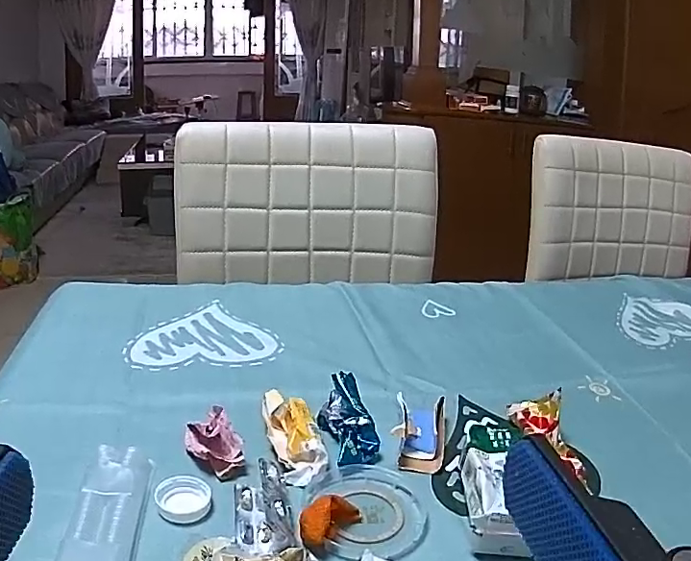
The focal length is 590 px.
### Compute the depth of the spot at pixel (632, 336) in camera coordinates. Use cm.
~68.8 cm

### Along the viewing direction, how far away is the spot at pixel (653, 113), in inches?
~75.5 in

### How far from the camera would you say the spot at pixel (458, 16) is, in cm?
~253.0 cm

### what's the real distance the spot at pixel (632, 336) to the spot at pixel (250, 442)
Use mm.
~502 mm

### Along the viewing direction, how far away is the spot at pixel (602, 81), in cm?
~218.5 cm

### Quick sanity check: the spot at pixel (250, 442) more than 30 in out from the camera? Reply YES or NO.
NO

